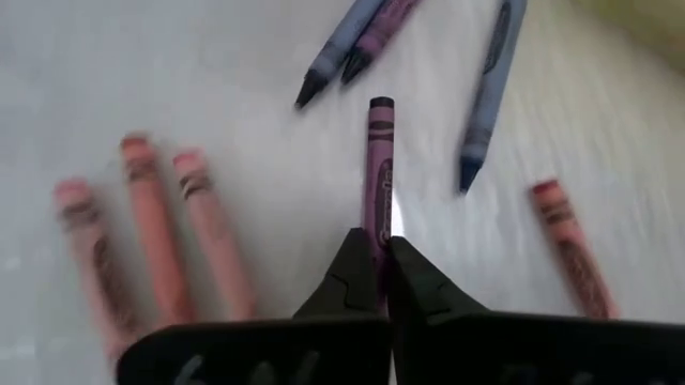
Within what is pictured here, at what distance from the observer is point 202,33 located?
139 mm

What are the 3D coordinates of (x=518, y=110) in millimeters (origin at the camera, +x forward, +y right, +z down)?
(143, 72, -35)

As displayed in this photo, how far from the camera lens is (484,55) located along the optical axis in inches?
5.73

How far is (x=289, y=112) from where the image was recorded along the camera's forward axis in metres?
0.14

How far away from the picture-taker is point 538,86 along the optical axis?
14.5cm

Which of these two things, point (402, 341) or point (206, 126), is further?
point (206, 126)

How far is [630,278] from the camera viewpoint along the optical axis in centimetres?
13.8

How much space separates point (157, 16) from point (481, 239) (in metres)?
0.16

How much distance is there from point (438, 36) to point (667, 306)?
0.14 metres

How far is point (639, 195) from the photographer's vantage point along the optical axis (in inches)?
5.61

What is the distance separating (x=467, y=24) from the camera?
0.15 metres

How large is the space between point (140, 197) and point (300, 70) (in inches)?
3.02

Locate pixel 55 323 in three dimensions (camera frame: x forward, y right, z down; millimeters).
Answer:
(122, -103, 46)

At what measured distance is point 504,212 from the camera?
138mm

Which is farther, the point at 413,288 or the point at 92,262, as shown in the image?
the point at 92,262

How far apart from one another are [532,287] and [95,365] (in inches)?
6.45

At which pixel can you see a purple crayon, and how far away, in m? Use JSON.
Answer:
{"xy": [377, 160], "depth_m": 0.127}
